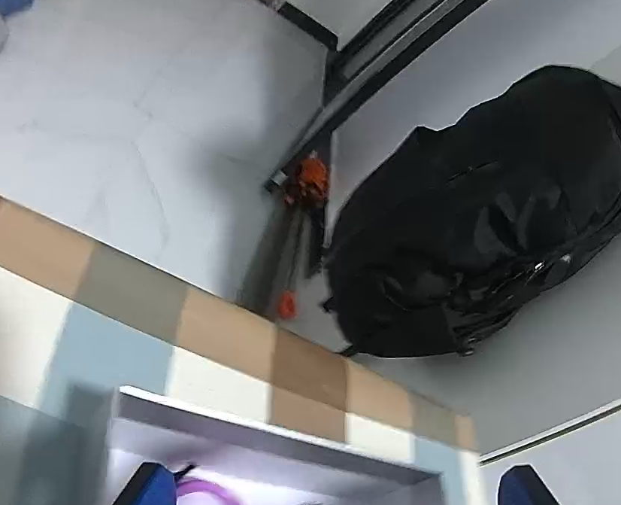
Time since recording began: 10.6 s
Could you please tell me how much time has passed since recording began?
10.6 s
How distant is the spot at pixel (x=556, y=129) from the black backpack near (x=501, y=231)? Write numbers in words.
Thirteen centimetres.
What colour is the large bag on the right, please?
Black
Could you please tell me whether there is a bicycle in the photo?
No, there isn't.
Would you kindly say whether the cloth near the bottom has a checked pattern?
Yes, the cloth has a checked pattern.
